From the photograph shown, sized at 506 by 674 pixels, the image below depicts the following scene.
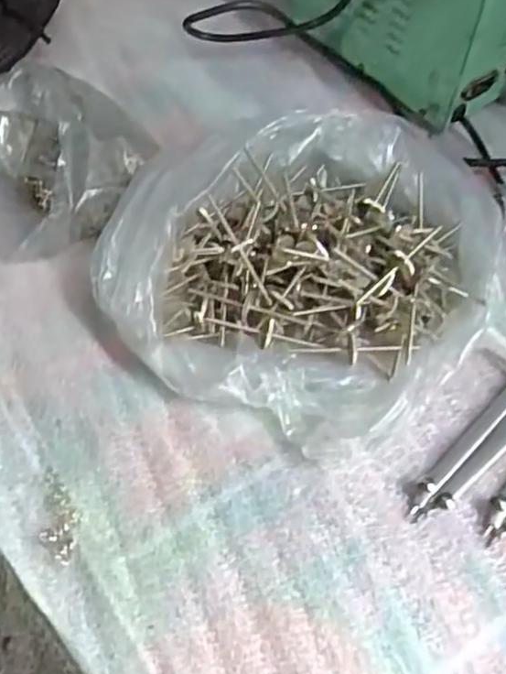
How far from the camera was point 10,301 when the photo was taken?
361 millimetres

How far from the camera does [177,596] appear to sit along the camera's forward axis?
0.928 feet

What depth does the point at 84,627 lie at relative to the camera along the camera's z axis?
0.28 meters

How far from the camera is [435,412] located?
1.106ft

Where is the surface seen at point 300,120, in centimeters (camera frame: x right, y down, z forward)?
(2.6, -12.0, 39.6)

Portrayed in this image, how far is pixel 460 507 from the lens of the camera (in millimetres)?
309

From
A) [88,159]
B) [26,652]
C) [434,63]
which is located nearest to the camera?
[26,652]

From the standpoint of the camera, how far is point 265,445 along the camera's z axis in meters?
0.32

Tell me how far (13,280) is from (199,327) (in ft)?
0.35

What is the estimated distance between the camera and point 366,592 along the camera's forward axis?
11.26 inches

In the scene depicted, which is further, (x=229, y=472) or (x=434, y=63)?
(x=434, y=63)

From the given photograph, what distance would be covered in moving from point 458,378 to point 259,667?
16.3 cm

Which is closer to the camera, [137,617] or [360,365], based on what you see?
[137,617]

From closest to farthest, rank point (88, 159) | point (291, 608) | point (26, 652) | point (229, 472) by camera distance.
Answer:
point (26, 652), point (291, 608), point (229, 472), point (88, 159)

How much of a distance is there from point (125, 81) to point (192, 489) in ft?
0.91

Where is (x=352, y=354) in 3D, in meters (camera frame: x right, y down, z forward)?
(0.046, 0.008, 0.334)

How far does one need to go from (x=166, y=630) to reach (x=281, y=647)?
1.76 inches

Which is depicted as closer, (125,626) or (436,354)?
(125,626)

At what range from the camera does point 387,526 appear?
0.30 m

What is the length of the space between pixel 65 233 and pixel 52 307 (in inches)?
1.62

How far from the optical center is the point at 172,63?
0.47 metres

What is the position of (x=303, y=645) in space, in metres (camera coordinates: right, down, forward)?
(0.019, 0.119, 0.275)

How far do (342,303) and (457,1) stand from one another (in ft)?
0.60
